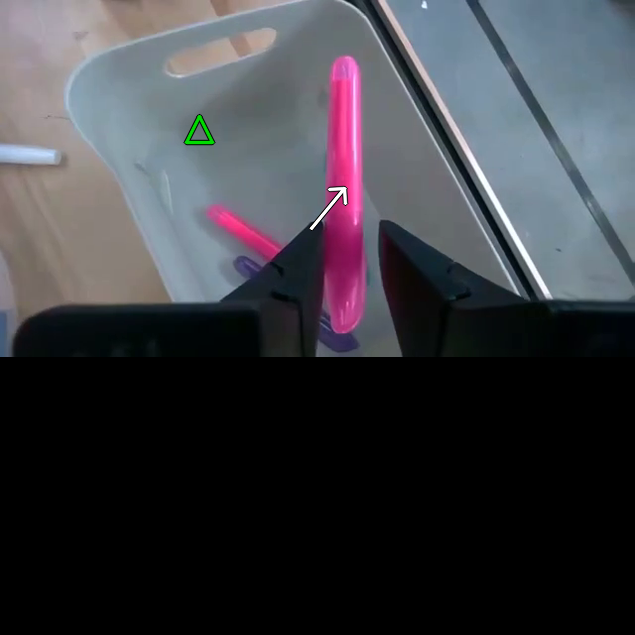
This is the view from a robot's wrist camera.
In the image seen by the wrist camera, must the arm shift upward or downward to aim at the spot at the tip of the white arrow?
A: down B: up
B: up
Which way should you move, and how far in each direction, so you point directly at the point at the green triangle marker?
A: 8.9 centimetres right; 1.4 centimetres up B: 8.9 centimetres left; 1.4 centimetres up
B: 8.9 centimetres left; 1.4 centimetres up
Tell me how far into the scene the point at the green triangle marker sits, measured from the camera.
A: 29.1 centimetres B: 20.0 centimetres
B: 20.0 centimetres
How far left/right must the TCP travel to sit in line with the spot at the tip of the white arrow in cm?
0.4 centimetres left
